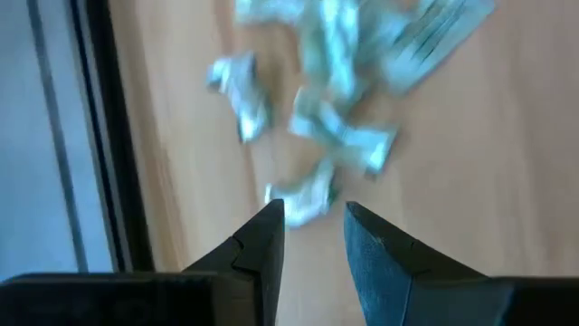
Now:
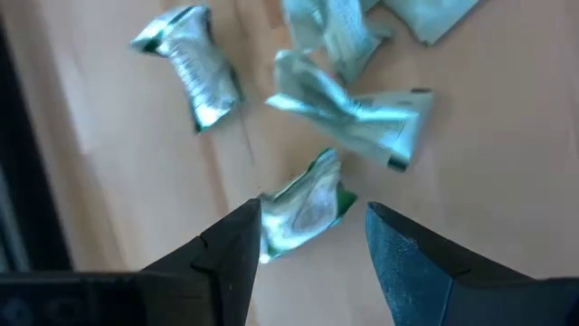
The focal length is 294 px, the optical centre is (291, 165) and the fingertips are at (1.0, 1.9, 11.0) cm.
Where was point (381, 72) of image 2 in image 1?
[366, 109]
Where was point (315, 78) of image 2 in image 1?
[320, 112]
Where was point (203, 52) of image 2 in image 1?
[248, 88]
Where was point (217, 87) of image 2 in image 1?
[256, 112]
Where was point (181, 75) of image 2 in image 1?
[233, 102]
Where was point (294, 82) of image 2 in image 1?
[306, 114]
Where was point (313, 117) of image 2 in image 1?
[317, 136]
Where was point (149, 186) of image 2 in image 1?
[204, 174]
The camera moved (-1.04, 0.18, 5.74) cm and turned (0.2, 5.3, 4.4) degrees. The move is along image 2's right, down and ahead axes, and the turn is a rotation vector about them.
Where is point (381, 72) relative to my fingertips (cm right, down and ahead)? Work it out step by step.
Match in image 1: (366, 109)
Lens distortion: small
With the camera's turn undone = (366, 109) rotated by (-0.2, -5.3, -4.4) degrees = (333, 107)
Disparity in x = 333 − 381 = -48 px
Pixels from centre = 333 − 291 = 42 px
Depth = (focal length × move right − pixels from centre × move ahead) ÷ disparity = (294 × (-1.04) − 42 × 5.74) ÷ (-48) = (-305.76 − 241.08) ÷ (-48) = -546.84 ÷ (-48) = 11.4 cm
Right of the camera = (x − centre x) × depth ÷ focal length = (381 − 291) × 11.4 ÷ 294 = 3.5 cm
Down from the camera = (y − centre y) × depth ÷ focal length = (72 − 165) × 11.4 ÷ 294 = -3.6 cm
Offset = (right, down, depth) − fingertips = (3.5, -3.6, 11.4) − (1.0, 1.9, 11.0) = (2.5, -5.5, 0.4) cm
If I closed now, would that point be between the fingertips? no
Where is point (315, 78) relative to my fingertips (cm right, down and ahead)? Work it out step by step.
Match in image 1: (320, 112)
Lens distortion: small
With the camera's turn undone = (320, 112) rotated by (-0.2, -5.3, -4.4) degrees = (289, 112)
Disparity in y = 112 − 78 = 34 px
Pixels from centre = 112 − 165 = -53 px
Depth = (focal length × move down − pixels from centre × move ahead) ÷ disparity = (294 × 0.18 − (-53) × 5.74) ÷ 34 = (52.92 − (-304.22)) ÷ 34 = 357.14 ÷ 34 = 10.5 cm
Right of the camera = (x − centre x) × depth ÷ focal length = (315 − 291) × 10.5 ÷ 294 = 0.9 cm
Down from the camera = (y − centre y) × depth ÷ focal length = (78 − 165) × 10.5 ÷ 294 = -3.1 cm
Offset = (right, down, depth) − fingertips = (0.9, -3.1, 10.5) − (1.0, 1.9, 11.0) = (-0.1, -5.0, -0.5) cm
If I closed now, would that point be between the fingertips? no
